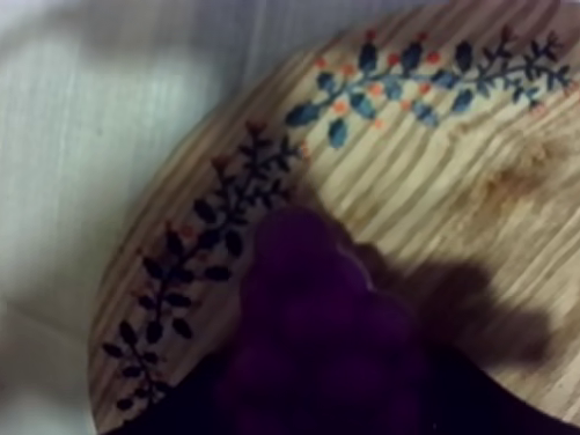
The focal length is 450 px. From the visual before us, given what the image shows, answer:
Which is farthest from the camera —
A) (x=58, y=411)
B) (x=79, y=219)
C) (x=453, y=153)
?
(x=58, y=411)

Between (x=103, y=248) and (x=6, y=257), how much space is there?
5.6 centimetres

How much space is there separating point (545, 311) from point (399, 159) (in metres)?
0.073

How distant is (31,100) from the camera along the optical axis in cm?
14.6

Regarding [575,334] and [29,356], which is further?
[29,356]

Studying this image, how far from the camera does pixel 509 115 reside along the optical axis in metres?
0.117

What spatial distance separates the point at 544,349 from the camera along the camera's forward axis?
13.3cm

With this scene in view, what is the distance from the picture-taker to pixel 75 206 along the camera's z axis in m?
0.152

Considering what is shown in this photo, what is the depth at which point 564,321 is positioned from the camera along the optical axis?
0.130m

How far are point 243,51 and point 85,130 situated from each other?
6.3 centimetres

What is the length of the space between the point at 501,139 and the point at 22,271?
18.8 cm

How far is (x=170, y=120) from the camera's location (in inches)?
5.44

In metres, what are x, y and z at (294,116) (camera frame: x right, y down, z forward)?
(0.001, -0.029, 0.126)

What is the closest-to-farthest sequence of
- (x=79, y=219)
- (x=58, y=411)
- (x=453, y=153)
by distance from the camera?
(x=453, y=153)
(x=79, y=219)
(x=58, y=411)

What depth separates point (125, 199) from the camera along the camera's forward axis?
14.8 cm

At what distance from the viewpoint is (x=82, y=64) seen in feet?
0.450

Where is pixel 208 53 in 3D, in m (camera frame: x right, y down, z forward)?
(-0.025, -0.050, 0.130)

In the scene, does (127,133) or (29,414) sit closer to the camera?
(127,133)

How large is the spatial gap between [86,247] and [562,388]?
18.5 cm

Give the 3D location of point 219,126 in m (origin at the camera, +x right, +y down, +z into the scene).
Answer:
(-0.021, -0.027, 0.130)

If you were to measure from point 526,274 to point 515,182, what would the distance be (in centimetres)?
3.1

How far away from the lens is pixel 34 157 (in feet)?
0.496

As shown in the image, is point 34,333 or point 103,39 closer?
point 103,39
